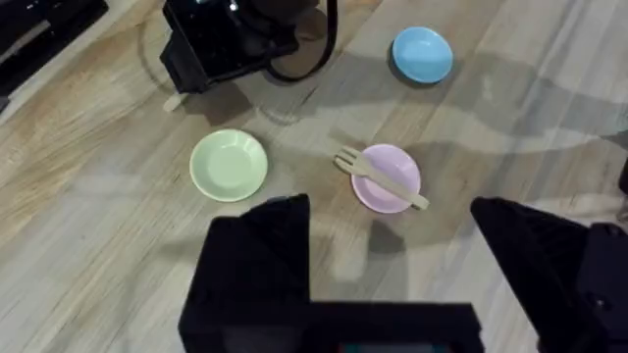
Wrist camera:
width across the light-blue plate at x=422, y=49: 7.8 cm.
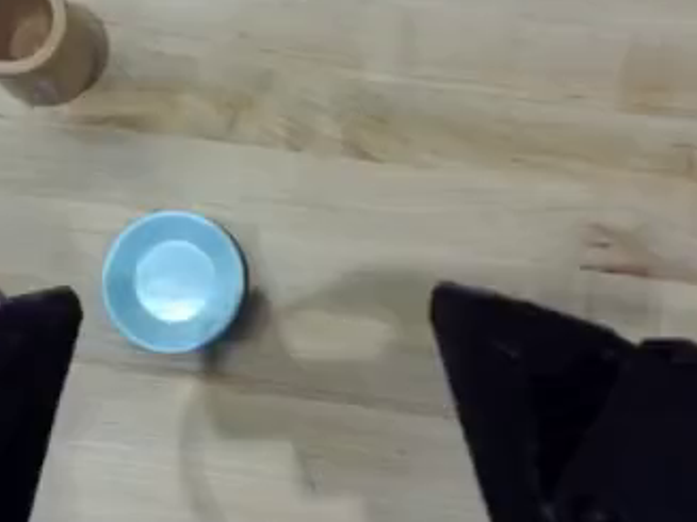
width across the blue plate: 7.9 cm.
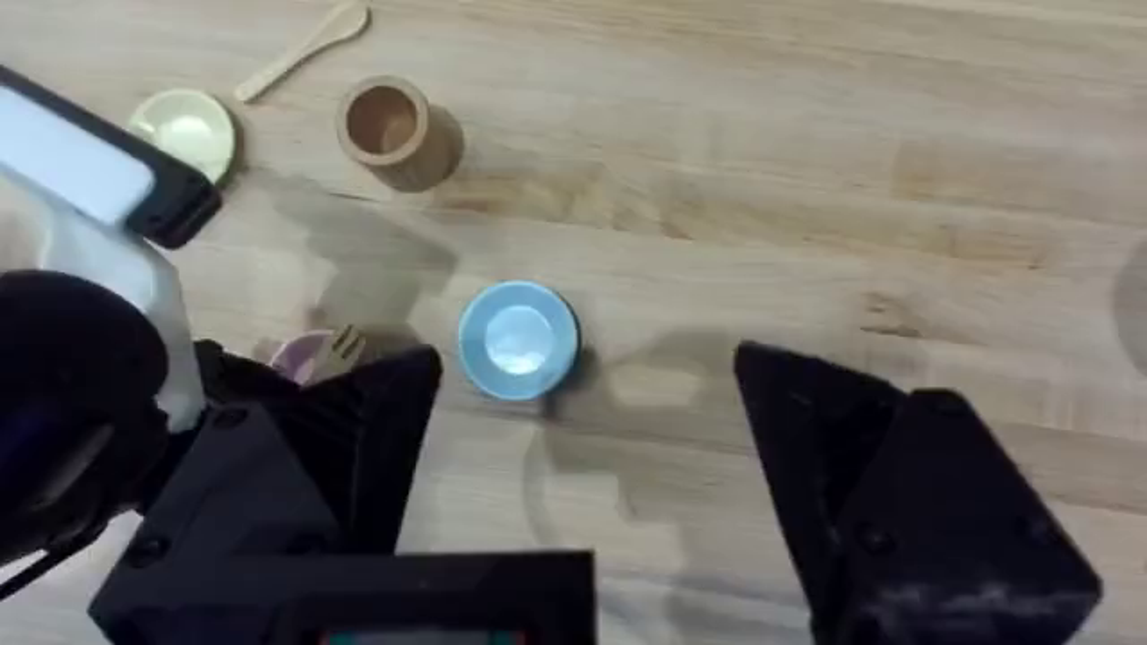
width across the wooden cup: 5.3 cm.
